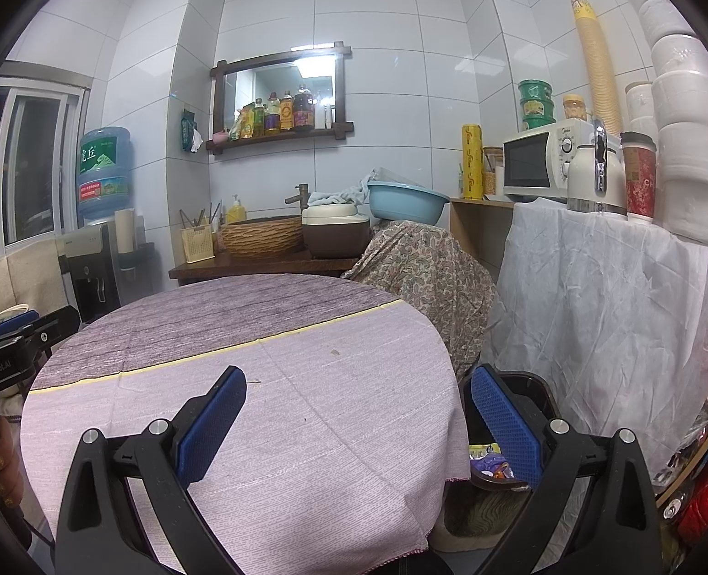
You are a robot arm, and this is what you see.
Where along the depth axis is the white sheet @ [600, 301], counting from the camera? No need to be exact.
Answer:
39 cm.
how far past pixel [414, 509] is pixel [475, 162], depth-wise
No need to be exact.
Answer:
92 cm.
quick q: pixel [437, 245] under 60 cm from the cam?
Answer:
No.
